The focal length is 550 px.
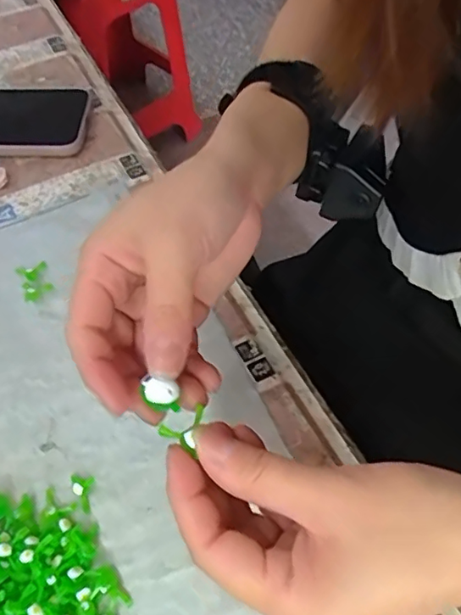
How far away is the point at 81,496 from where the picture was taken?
27.6 cm

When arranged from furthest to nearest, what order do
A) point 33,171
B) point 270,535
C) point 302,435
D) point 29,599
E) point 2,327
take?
point 33,171 → point 2,327 → point 302,435 → point 29,599 → point 270,535

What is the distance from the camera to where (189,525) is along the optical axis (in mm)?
186

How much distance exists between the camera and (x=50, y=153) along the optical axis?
16.69 inches

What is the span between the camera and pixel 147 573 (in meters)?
0.261

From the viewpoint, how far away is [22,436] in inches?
11.71

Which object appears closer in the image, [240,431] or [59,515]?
[240,431]

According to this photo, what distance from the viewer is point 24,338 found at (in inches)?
13.13

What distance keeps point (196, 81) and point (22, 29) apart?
4.545 feet

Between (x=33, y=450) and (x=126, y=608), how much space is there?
0.312 ft

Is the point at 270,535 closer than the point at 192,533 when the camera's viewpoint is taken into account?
No

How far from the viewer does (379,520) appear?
0.175m

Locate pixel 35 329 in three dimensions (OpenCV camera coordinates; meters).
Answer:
(-0.124, 0.014, 0.337)

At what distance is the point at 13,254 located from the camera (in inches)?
14.76

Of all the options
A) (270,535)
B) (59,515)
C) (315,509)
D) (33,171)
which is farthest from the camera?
(33,171)

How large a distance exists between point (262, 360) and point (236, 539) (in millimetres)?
151

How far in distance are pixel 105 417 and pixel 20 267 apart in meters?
0.132

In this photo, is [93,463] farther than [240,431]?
Yes

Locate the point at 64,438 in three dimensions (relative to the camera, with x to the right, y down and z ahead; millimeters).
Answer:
(-92, 73, 298)

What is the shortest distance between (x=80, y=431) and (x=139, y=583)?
3.36 inches

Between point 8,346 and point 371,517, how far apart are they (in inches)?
9.55

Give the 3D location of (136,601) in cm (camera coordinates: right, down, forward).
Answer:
(-4.4, 13.7, 25.4)

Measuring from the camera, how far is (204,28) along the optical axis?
6.711 ft
